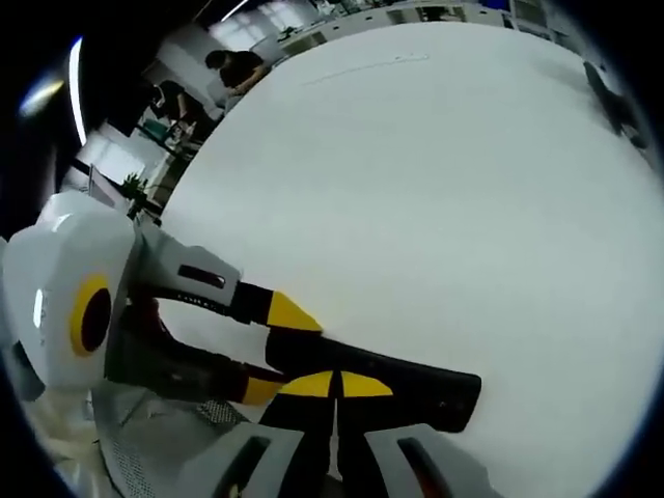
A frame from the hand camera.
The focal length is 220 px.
How far off is pixel column 391, row 191 from whoever took this picture (cm)? Leave out the unit.
17.3
What depth does the camera see pixel column 365, row 372 at (cm)? Leave out the unit.
12.2
Pick the nearer of pixel column 432, row 285 and pixel column 300, row 248.
pixel column 432, row 285
Compute the norm of the vector from pixel column 365, row 372 to pixel column 344, row 343. (Unit: cm) Leave out the unit.
2.5
How far is pixel column 350, row 177 beyond pixel column 441, row 182 as seen from the camera (cm)? Leave out the unit.
4.6
What depth would a depth sensor at the camera report for pixel column 344, row 343 (cm)? Leave out the unit.
14.0
